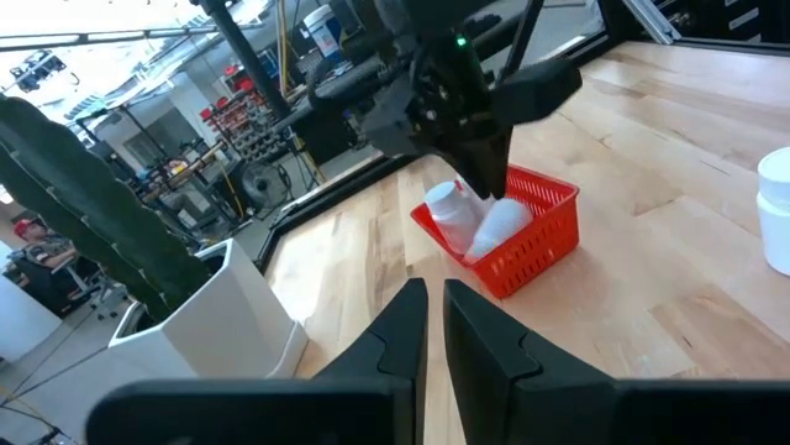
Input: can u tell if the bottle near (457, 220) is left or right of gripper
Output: right
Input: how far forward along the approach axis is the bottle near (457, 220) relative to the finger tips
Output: 271 mm
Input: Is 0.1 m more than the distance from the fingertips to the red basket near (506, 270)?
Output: no
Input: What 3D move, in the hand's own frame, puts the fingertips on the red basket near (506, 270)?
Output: right by 82 mm; down by 98 mm; forward by 214 mm
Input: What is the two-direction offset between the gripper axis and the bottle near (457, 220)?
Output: right by 46 mm; down by 72 mm
